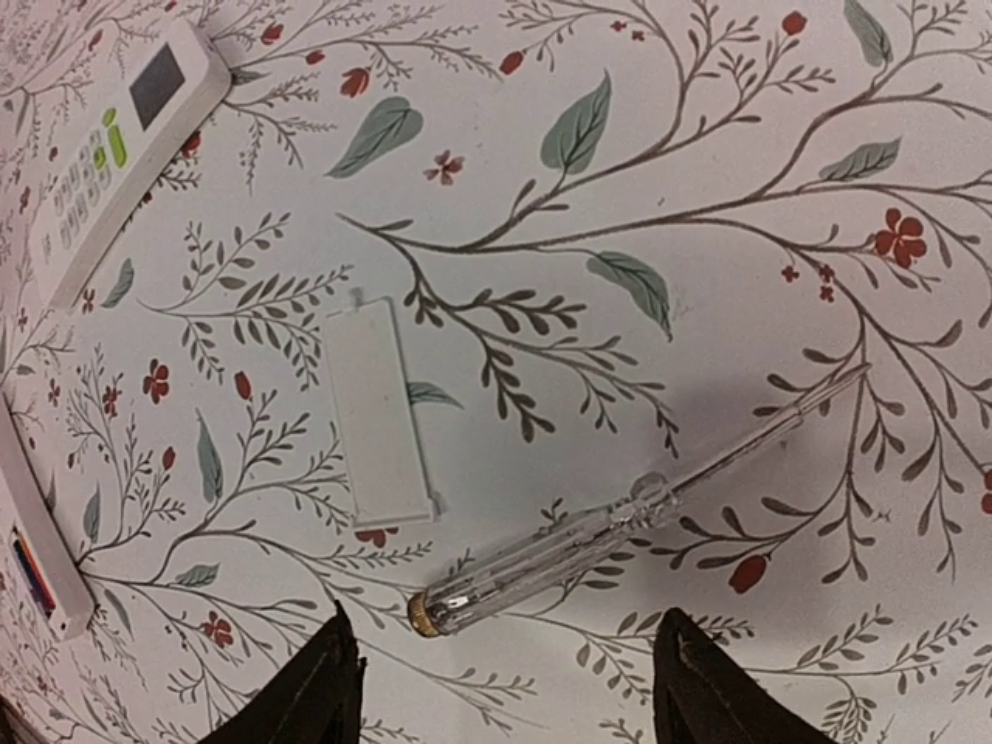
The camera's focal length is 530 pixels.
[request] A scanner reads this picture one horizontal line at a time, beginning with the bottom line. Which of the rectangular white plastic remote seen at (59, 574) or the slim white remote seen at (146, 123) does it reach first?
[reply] the rectangular white plastic remote
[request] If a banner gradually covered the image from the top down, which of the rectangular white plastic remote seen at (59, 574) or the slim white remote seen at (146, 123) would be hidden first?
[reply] the slim white remote
